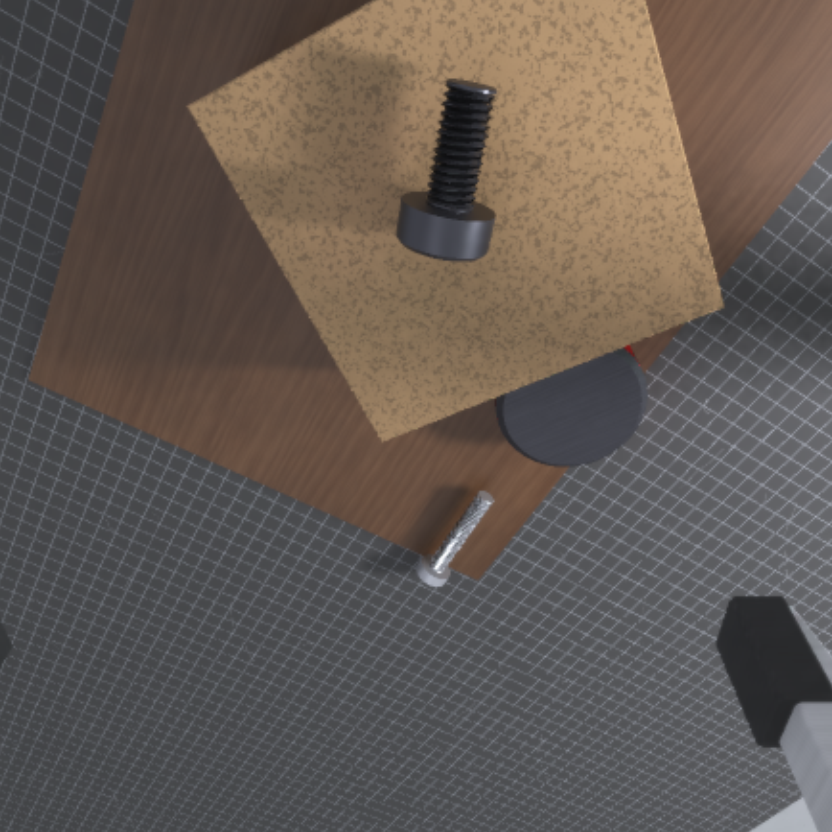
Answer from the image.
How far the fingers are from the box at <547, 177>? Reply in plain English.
Something like 25.0 cm.
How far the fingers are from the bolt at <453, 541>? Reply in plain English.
Something like 39.2 cm.
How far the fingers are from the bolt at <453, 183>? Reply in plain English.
Something like 21.7 cm.
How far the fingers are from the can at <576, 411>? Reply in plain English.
Something like 33.0 cm.
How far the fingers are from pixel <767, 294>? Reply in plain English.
Something like 38.8 cm.
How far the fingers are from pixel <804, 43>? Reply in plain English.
Something like 37.6 cm.
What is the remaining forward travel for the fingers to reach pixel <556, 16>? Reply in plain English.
24.5 cm in the pointing direction.
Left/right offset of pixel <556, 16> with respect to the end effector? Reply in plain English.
Looks like 5.6 cm to the right.
